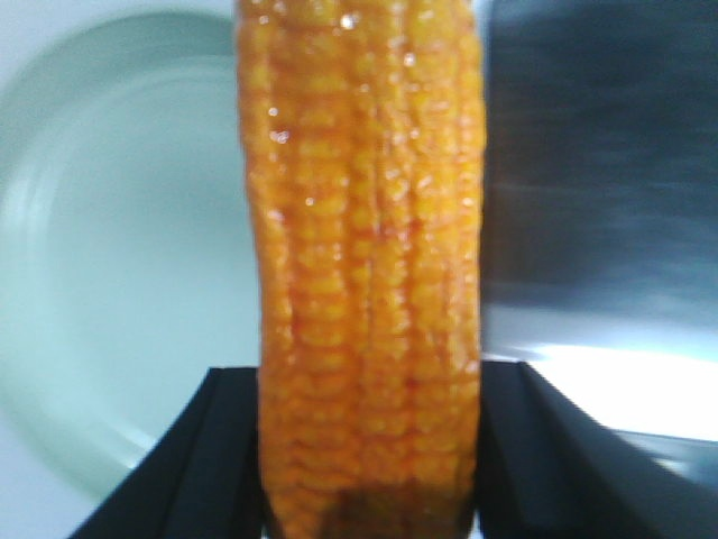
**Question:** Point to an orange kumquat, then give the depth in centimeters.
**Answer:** orange kumquat not found

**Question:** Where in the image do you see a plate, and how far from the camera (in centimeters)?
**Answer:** (x=113, y=258), 23 centimetres

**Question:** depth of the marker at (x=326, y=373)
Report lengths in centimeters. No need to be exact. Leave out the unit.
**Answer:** not visible

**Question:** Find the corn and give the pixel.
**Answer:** (x=365, y=282)

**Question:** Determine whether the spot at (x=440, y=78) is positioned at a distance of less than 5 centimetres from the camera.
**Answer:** no

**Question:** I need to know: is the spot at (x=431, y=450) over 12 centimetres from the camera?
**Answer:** no

